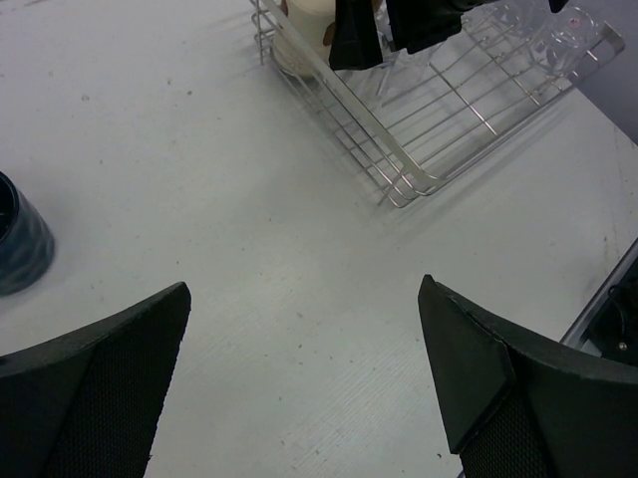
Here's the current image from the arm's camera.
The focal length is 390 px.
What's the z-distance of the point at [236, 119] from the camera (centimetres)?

44.8

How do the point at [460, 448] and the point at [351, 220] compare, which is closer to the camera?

point at [460, 448]

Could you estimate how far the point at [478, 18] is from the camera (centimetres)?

57.9

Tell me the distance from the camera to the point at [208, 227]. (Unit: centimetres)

39.2

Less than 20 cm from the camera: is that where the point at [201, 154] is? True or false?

false

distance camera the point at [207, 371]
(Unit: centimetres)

34.4

